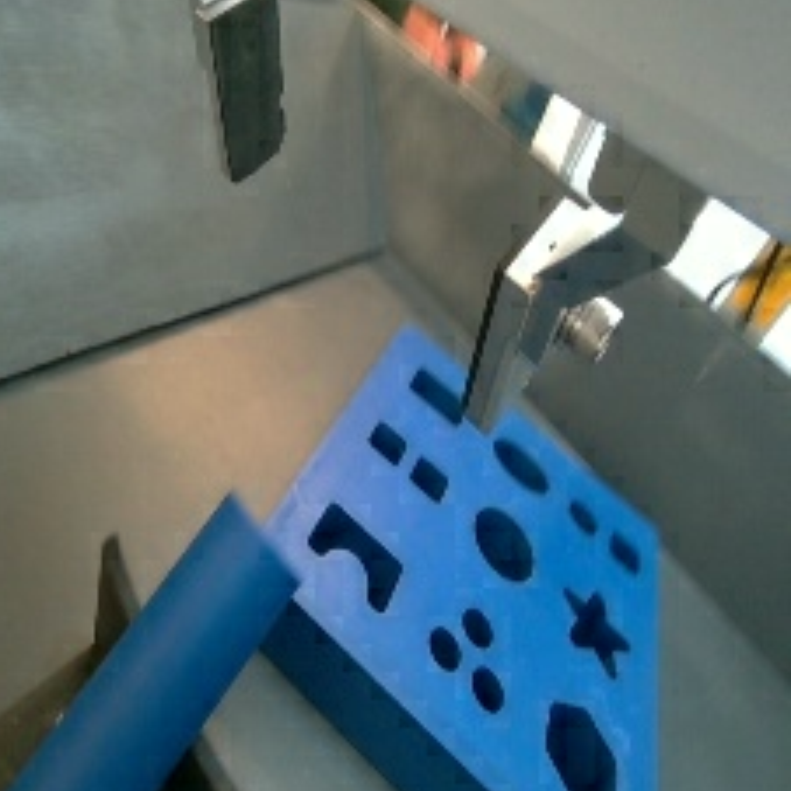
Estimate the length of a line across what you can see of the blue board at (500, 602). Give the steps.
Real span ~ 24.2 cm
Edges: (375, 764), (596, 480)
Span in the image = sqrt((596 - 375)**2 + (764 - 480)**2) = 360 px
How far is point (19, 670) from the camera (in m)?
0.26
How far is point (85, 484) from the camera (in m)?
0.33
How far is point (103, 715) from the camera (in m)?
0.19
